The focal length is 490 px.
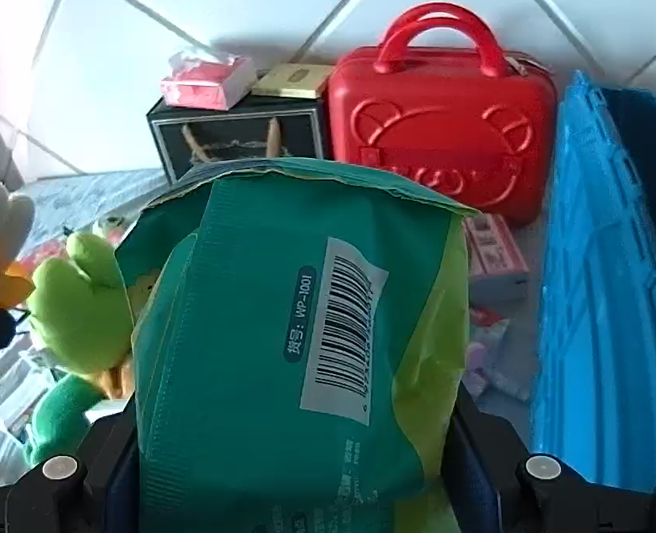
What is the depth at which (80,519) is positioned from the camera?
66mm

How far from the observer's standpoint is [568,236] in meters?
0.328

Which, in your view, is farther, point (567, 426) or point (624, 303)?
point (567, 426)

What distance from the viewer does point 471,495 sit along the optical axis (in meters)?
0.083

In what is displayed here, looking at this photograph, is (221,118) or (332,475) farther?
(221,118)

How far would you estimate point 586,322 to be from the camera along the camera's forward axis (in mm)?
245

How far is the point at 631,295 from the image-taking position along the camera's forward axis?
0.657ft

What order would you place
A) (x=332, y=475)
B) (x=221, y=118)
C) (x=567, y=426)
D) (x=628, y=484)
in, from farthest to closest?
(x=221, y=118) > (x=567, y=426) > (x=628, y=484) > (x=332, y=475)

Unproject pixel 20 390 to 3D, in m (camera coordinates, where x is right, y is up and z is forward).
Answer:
(-0.360, -0.152, 0.484)

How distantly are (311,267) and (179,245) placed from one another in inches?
1.02

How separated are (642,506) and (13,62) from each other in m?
1.031

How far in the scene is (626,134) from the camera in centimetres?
37.3

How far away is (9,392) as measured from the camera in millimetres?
530

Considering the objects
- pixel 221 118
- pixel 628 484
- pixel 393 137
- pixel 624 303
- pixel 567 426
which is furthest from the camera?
pixel 221 118

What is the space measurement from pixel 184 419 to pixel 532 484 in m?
0.061

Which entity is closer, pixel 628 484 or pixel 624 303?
pixel 628 484

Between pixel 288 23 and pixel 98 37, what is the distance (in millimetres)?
336

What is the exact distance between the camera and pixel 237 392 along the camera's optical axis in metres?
0.083

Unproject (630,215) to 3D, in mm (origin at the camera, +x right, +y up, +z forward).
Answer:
(163, 25, 226)

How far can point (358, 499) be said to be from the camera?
3.32 inches

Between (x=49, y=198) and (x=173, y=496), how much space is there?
96.1 centimetres

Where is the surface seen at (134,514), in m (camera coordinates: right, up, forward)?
(-0.035, -0.046, 0.077)

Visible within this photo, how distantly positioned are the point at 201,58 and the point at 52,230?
0.421 metres
